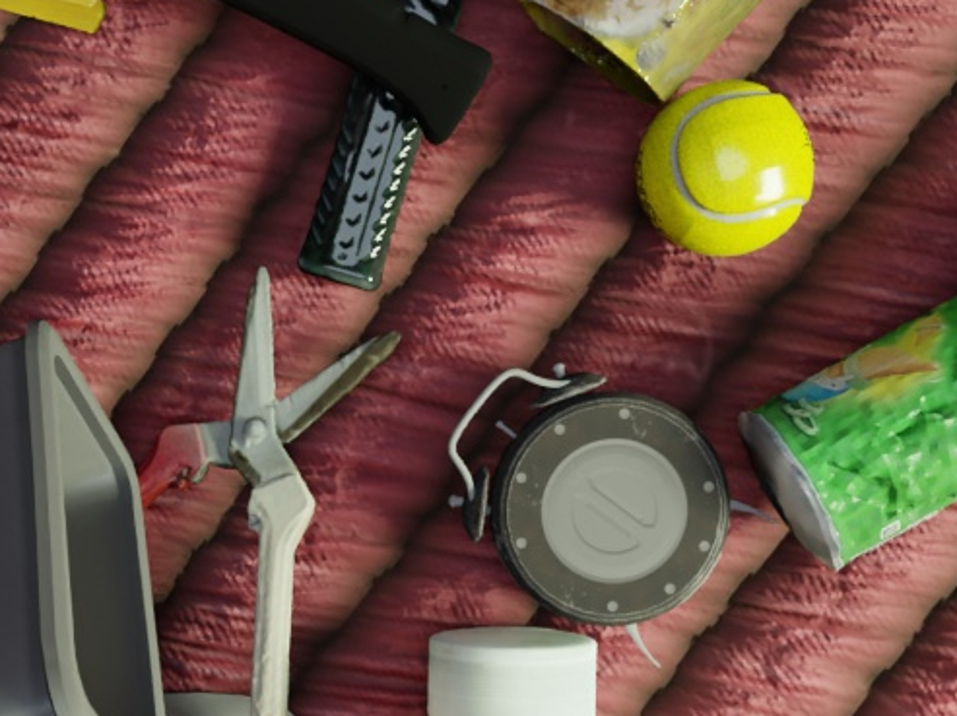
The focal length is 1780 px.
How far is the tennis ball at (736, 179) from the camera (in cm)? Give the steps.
Edges: (636, 168), (815, 168)
Actual span ≈ 6.8 cm
Span in pixels = 815 - 636 = 179 px
Distance = focal length * actual span / span in pixels = 1780 * 6.8 / 179 = 67.6 cm
